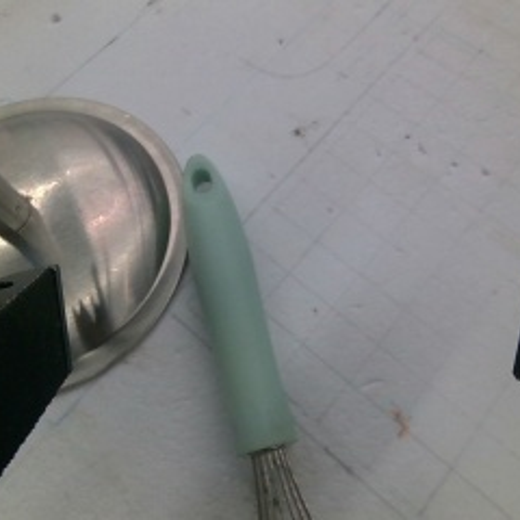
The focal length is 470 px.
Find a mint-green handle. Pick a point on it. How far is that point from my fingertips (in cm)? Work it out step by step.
Where the fingertips would meet: pixel (285, 291), depth ≈ 11.4 cm
Mint-green handle: pixel (217, 243), depth ≈ 18.9 cm
Forward = object depth - fingertip depth = 18.9 - 11.4 = 7.5 cm
Right of the fingertips ≈ -2.1 cm
Down from the fingertips ≈ -1.4 cm
Straight-line distance = √(forward² + right² + down²) = √(7.5² + (-2.1)² + (-1.4)²) = 7.9 cm
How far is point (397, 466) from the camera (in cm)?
17.5
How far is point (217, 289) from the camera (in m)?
0.183
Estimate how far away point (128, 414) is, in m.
0.185
